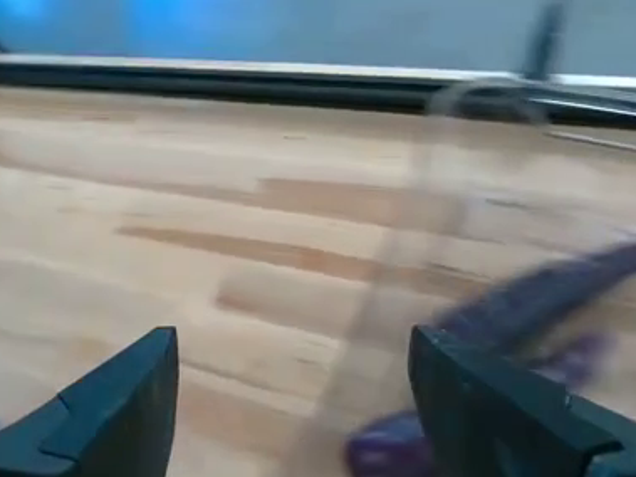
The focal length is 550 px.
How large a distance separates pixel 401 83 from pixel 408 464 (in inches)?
11.04

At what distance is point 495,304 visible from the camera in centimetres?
34.4

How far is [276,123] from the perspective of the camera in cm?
46.4

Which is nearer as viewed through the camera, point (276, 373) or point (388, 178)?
point (276, 373)

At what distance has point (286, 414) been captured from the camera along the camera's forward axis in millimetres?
363

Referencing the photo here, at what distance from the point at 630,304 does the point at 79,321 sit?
39.2 cm

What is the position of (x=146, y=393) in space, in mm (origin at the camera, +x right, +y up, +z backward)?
(-25, -23, -78)

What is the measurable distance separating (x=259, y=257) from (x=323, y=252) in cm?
4.9

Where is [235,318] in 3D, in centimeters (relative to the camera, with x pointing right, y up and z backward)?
(-6.2, -5.9, -40.0)

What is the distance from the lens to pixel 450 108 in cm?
43.0

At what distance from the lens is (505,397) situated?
0.254 ft

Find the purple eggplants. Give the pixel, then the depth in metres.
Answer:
[529, 309], 0.338 metres

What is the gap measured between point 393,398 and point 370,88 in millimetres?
241

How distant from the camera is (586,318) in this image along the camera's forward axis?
1.152ft

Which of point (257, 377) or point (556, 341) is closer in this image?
point (556, 341)

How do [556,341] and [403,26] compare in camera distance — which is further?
[403,26]

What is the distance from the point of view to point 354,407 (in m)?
0.356

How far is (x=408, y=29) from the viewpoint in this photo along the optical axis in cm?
161.1
